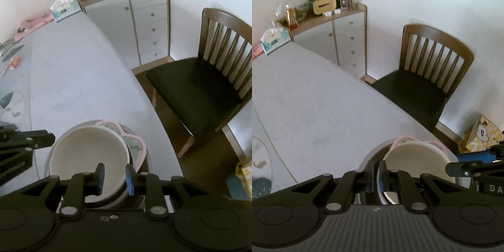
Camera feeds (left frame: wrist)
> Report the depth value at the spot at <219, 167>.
Approximately 92.1 centimeters.
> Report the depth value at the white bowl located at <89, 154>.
Approximately 19.5 centimeters.
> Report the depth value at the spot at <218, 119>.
Approximately 61.6 centimeters.
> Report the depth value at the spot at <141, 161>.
Approximately 21.0 centimeters.
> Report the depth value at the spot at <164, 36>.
Approximately 110.2 centimeters.
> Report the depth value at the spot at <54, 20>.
Approximately 69.3 centimeters.
